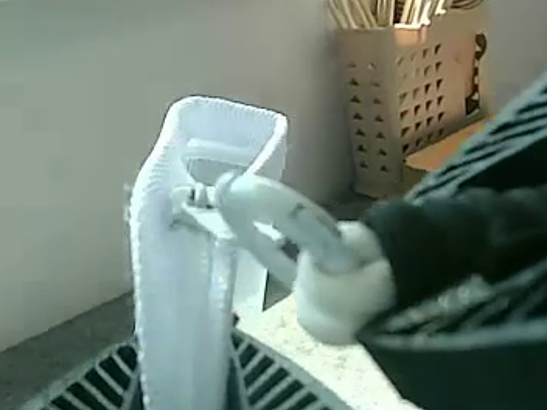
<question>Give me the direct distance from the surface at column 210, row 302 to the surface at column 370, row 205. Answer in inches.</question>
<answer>23.2 in</answer>
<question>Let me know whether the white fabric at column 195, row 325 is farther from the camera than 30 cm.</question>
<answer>no</answer>
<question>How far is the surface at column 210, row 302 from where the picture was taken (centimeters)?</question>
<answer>12.5 cm</answer>
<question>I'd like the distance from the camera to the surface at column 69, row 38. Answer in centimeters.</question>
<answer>48.9 cm</answer>
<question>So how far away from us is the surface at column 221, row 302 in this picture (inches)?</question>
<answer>4.9 in</answer>
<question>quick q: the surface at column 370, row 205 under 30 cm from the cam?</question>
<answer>no</answer>
